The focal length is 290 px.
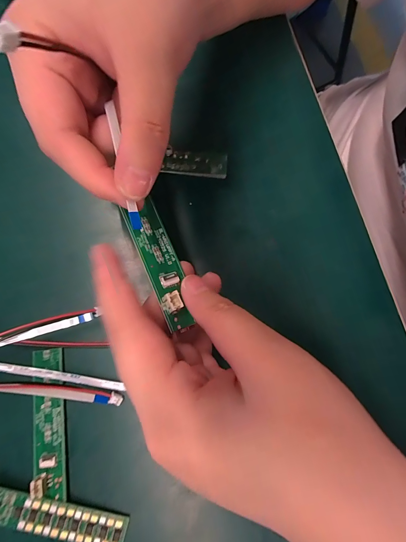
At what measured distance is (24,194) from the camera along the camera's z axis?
0.679ft

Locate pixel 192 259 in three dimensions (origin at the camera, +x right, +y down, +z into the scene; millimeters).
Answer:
(-7, -8, 197)

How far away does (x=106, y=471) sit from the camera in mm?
168

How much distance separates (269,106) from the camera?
0.720ft

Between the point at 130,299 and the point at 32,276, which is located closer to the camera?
the point at 130,299

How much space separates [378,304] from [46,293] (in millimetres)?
229

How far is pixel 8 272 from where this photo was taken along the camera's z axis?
195mm

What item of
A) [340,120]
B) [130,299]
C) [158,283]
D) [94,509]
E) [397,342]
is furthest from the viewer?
[340,120]

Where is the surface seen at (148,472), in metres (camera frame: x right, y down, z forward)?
(-0.031, 0.116, 0.169)

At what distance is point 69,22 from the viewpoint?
0.103 m

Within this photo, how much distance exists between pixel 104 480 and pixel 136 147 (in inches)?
6.98

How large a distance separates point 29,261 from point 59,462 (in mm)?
124

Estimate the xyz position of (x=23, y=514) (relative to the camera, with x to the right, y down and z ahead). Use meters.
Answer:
(-0.095, 0.129, 0.155)

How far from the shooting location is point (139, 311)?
10.8cm

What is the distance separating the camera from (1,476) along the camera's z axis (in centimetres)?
16.3

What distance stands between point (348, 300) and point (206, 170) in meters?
0.135

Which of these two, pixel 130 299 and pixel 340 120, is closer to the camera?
pixel 130 299

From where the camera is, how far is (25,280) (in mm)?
196

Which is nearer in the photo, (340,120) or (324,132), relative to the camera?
(324,132)

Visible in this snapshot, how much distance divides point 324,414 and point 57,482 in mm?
156

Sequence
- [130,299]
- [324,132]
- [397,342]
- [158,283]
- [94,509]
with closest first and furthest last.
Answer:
[130,299] → [158,283] → [94,509] → [397,342] → [324,132]

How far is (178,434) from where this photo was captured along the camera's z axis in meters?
0.086

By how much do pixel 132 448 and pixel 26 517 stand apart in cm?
6.1
